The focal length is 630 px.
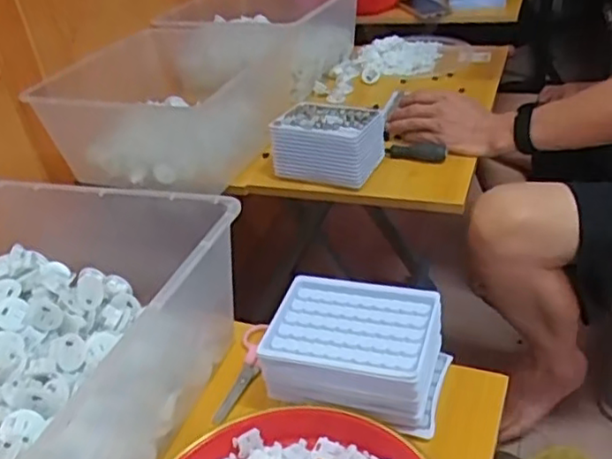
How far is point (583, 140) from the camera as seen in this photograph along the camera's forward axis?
769 millimetres

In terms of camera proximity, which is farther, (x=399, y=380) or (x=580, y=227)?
(x=580, y=227)

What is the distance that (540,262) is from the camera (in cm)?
75.0

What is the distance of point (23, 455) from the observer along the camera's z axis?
46.9cm

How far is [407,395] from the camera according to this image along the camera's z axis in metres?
0.466

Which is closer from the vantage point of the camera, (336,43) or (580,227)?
(580,227)

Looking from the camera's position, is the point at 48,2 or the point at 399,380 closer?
the point at 399,380

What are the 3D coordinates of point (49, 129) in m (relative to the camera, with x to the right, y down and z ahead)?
(-0.343, -0.135, 0.859)

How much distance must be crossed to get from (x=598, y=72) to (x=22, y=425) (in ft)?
6.527

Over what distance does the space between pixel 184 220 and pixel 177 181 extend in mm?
308

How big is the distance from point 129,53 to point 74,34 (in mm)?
138

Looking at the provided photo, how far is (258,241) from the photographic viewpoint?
1343mm

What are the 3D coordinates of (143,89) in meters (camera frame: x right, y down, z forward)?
(-0.282, -0.243, 1.107)

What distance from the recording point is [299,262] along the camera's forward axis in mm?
1372

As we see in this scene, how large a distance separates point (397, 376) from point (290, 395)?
9.6 cm

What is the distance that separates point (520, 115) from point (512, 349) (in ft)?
1.827

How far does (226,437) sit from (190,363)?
10.2 centimetres

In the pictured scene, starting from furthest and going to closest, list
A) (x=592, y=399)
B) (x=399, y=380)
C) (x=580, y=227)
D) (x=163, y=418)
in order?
(x=592, y=399)
(x=580, y=227)
(x=163, y=418)
(x=399, y=380)

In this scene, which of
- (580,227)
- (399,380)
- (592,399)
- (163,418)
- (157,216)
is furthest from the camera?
(592,399)

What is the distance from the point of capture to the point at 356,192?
31.93 inches

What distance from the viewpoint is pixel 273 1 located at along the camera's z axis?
1153mm

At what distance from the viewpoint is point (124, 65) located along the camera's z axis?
1072mm

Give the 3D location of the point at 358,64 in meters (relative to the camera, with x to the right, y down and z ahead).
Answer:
(0.092, -0.287, 1.100)
